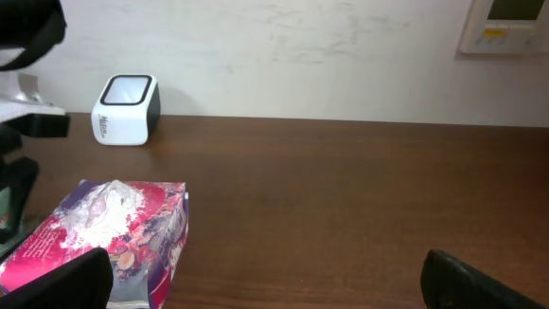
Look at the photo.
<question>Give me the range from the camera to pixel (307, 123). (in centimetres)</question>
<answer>About 61.4 cm</answer>
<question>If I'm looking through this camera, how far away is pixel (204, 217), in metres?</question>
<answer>About 0.364 m</answer>
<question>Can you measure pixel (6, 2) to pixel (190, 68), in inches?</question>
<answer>About 15.3 in</answer>
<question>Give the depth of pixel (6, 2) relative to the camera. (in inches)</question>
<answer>About 8.0 in</answer>
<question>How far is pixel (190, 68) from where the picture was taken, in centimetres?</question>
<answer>About 58.7 cm</answer>
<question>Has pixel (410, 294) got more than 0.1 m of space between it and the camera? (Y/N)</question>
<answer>Y</answer>
